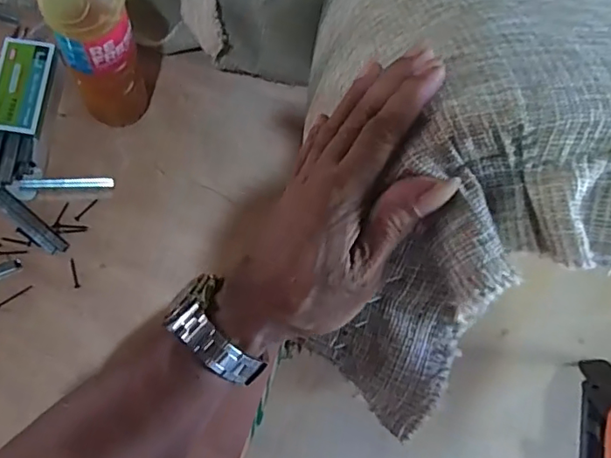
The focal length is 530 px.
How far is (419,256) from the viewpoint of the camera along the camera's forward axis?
31.9 cm

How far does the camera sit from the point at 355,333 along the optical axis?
0.355m

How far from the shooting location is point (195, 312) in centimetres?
29.7

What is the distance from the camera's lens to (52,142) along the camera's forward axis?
629 millimetres

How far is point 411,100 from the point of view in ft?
0.950

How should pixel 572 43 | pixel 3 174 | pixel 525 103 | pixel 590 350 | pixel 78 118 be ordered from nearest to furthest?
pixel 525 103 → pixel 572 43 → pixel 590 350 → pixel 3 174 → pixel 78 118

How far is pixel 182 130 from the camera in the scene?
2.185 ft

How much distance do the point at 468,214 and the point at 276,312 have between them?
0.359ft

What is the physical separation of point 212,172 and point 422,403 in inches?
16.31

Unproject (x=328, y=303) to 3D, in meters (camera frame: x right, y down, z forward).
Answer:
(0.010, 0.040, 0.290)

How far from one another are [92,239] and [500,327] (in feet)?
1.488

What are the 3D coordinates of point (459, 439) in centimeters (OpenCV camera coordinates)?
(11.0, 15.5, 41.7)

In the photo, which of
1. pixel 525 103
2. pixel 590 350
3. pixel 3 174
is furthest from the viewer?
pixel 3 174

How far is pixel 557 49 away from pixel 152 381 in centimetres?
29.0

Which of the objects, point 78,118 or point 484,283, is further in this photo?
point 78,118

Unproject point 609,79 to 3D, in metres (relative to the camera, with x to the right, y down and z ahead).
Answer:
(0.148, -0.074, 0.293)

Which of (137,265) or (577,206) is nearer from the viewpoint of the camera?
(577,206)

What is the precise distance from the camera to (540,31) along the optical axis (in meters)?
0.334

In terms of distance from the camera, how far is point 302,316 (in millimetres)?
291

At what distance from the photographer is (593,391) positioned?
0.340 m

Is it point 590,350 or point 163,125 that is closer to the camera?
point 590,350

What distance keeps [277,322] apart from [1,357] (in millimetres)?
434

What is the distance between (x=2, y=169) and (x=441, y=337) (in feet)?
1.679
